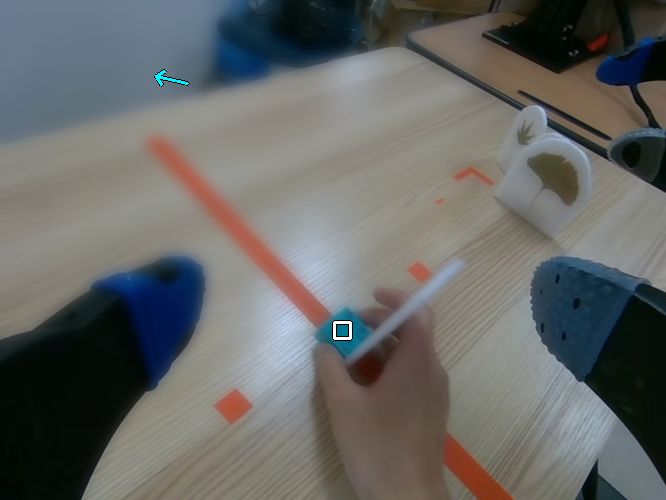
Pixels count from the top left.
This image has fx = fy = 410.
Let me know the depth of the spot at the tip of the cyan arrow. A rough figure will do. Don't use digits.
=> one thousand three hundred thirty-seven millimetres
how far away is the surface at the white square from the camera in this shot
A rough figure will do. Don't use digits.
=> three hundred twenty-one millimetres
